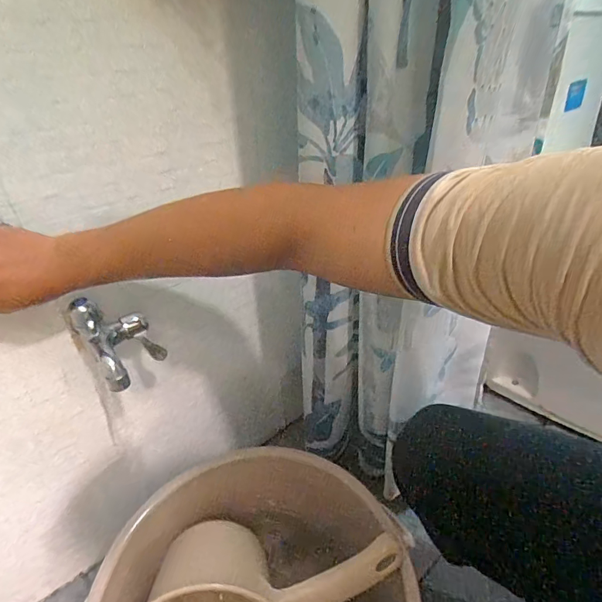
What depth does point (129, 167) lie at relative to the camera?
448mm

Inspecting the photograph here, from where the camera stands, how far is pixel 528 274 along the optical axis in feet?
0.645

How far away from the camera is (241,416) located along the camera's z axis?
71.5 cm

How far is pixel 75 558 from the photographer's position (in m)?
0.608

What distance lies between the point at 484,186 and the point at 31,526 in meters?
0.681

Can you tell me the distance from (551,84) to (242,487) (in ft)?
1.798

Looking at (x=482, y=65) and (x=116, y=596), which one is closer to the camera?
(x=482, y=65)

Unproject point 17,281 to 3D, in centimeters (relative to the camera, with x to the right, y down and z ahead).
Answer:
(-25.0, -1.7, 35.0)

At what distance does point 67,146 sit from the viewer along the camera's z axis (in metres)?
0.402

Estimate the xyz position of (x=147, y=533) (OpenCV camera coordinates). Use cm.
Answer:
(-16.2, 24.4, 41.7)

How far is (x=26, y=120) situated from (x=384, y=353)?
47.1cm

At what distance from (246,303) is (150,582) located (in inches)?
14.52

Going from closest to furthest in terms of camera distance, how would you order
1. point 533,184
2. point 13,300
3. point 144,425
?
point 533,184 < point 13,300 < point 144,425

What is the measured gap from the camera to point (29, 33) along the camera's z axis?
355mm

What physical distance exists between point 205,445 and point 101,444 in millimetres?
179

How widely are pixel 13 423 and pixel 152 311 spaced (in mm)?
204

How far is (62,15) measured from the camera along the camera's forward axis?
36.4 cm

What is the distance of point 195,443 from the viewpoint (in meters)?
0.675

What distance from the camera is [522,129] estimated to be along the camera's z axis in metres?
0.423

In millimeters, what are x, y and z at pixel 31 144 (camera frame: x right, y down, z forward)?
(-261, -151, 384)

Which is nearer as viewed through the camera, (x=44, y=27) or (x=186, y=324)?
(x=44, y=27)

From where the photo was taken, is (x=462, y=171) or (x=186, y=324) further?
(x=186, y=324)

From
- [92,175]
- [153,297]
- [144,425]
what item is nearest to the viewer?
[92,175]
